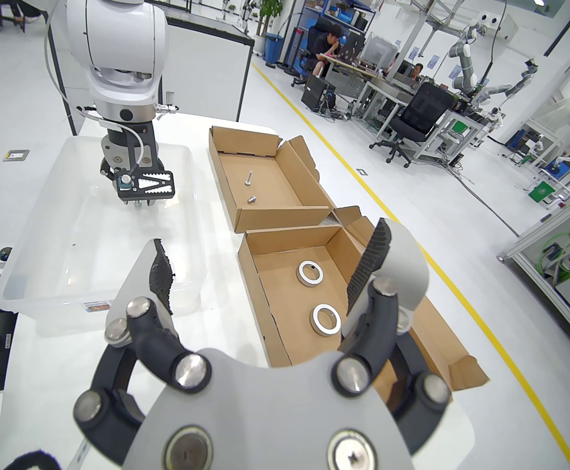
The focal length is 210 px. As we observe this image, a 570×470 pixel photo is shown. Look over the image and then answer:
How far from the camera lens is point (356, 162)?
2.686 m

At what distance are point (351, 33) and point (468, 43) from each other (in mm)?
1766

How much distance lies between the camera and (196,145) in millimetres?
605

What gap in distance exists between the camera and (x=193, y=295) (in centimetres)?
30.9

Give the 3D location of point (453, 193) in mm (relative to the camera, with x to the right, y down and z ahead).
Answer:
(2620, -484, 2958)

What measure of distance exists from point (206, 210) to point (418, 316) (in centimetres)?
54.5

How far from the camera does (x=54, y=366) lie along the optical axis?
22.5 centimetres

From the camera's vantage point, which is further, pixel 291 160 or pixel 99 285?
pixel 291 160

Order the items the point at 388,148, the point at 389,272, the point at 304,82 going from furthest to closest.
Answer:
the point at 304,82, the point at 388,148, the point at 389,272

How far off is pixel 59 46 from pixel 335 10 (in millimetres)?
5240

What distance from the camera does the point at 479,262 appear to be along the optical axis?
200.1cm

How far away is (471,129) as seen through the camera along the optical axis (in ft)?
12.034

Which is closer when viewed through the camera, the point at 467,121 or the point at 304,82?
the point at 467,121

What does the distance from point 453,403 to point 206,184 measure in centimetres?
64.4

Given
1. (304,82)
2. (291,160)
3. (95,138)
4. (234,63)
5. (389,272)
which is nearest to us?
(389,272)

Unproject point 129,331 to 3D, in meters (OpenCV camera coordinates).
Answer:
(-0.049, 0.036, 0.072)

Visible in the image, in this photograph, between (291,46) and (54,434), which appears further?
(291,46)

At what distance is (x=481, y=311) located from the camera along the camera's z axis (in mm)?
1572

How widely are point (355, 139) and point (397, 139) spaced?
2.932ft

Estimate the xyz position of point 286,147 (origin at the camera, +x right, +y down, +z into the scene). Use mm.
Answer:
(37, -246, 656)

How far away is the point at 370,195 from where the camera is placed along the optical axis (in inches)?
87.77

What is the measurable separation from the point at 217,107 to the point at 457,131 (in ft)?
15.055

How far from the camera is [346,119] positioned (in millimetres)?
3743
